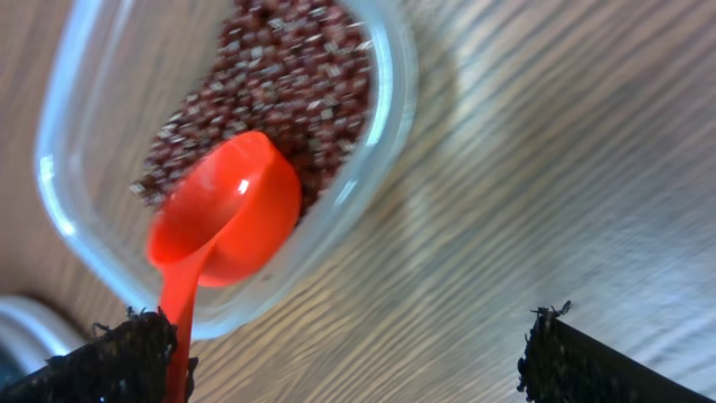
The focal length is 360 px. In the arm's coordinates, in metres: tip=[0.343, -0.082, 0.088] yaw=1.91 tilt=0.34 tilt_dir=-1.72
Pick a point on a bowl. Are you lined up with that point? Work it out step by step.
Bowl: at (125, 52)
Where the gripper would land: (412, 219)
Gap right in the image ≈ -0.175 m
Gap up in the image ≈ 0.086 m
Image right, in the arm's axes = (cos(yaw), sin(yaw)) = (cos(1.91), sin(1.91)) = (-0.333, 0.943)
Image up, in the arm's axes = (-sin(yaw), cos(yaw)) = (-0.943, -0.333)
Move = gap right · image right + gap up · image up = -0.175 · (-0.333, 0.943) + 0.086 · (-0.943, -0.333) = (-0.023, -0.194) m
New position = tip + move = (0.343, -0.082) + (-0.023, -0.194) = (0.320, -0.276) m
Length of the move = √((-0.023)² + (-0.194)²) = 0.195 m
Lined up (within 0.02 m)? 0.195 ≥ 0.02, so no
